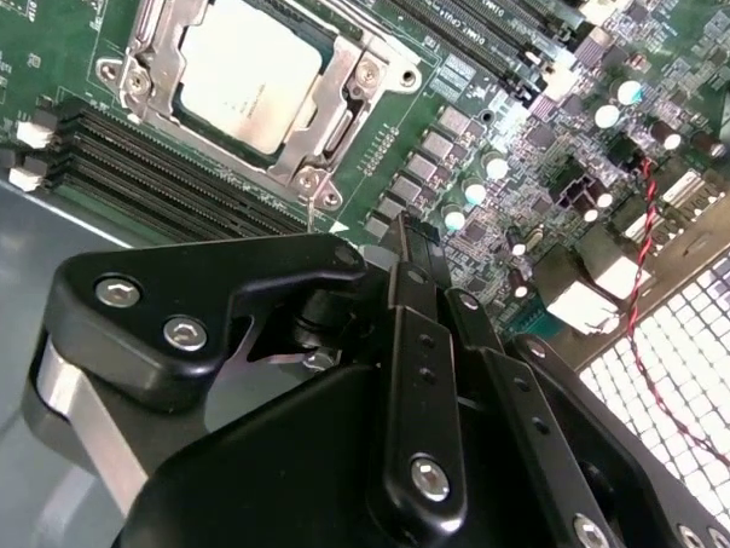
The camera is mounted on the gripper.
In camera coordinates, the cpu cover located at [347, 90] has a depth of 6.6 in.
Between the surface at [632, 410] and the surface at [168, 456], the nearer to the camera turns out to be the surface at [168, 456].
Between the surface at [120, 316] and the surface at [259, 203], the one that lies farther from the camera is the surface at [259, 203].
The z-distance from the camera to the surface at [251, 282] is 3.6 in.
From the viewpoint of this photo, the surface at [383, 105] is 6.9 in away.
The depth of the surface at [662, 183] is 6.8 in.
